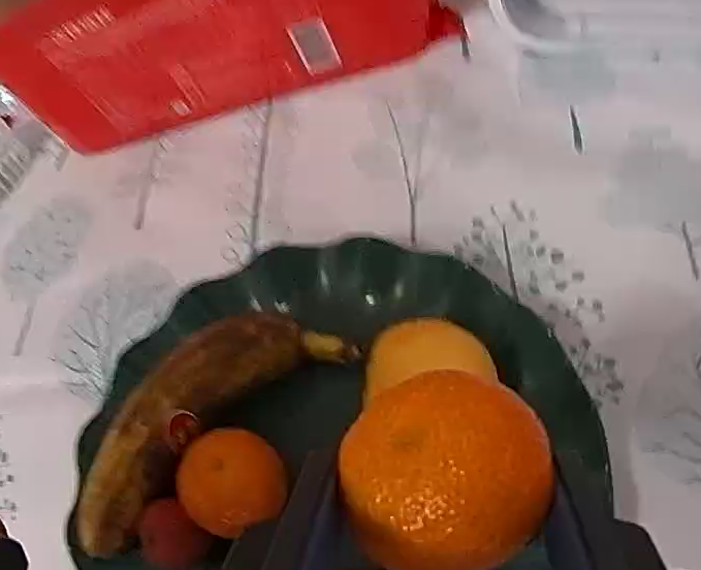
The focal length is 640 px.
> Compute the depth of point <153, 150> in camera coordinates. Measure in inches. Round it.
16 in, roughly.
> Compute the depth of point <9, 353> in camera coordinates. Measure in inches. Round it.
15 in, roughly.
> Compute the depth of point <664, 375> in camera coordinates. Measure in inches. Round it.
10 in, roughly.
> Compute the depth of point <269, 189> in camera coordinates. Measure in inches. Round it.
14 in, roughly.
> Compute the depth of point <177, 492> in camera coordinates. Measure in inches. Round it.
10 in, roughly.
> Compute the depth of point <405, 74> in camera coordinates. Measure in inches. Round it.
15 in, roughly.
